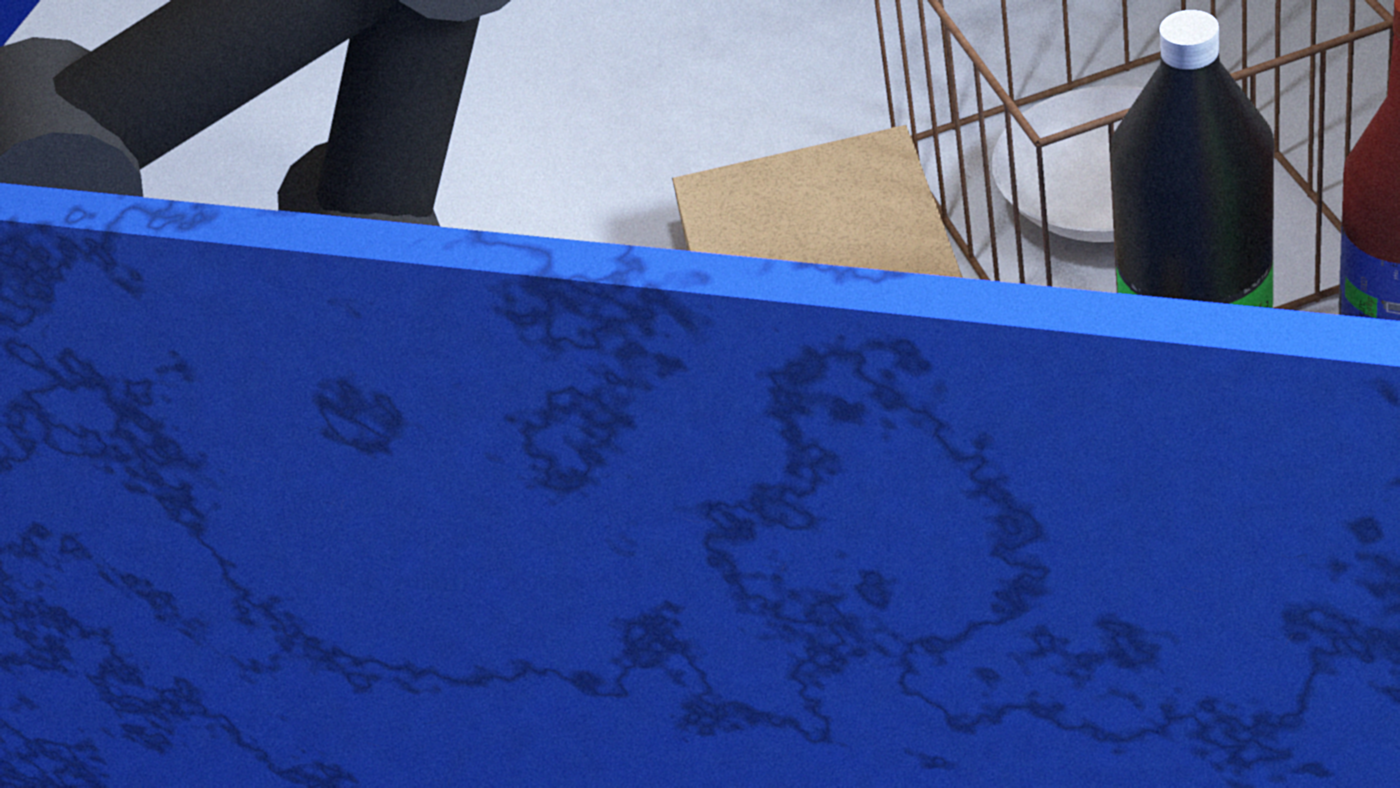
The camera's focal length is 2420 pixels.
distance from camera to the spot at pixel x=1106, y=231?
[A] 3.21m
[B] 0.77m
[C] 1.57m
[D] 6.57m
[C] 1.57m
Is the spot at pixel x=1311, y=69 out past 1m from the camera?
[A] Yes
[B] No
[A] Yes
Who's closer to the camera, the spot at pixel x=1077, y=11 or the spot at pixel x=1246, y=157?
[A] the spot at pixel x=1246, y=157
[B] the spot at pixel x=1077, y=11
[A] the spot at pixel x=1246, y=157
the depth at the spot at pixel x=1146, y=206?
[A] 0.47m
[B] 1.31m
[C] 0.79m
[D] 0.28m
[B] 1.31m
Which of these two is further from the camera: the spot at pixel x=1326, y=265, the spot at pixel x=607, y=747?
[A] the spot at pixel x=607, y=747
[B] the spot at pixel x=1326, y=265
[B] the spot at pixel x=1326, y=265
What's the as-the-crow-flies distance from the spot at pixel x=1146, y=206 to the spot at pixel x=1246, y=157?
[A] 0.03m
[B] 0.06m
[C] 0.10m
[B] 0.06m
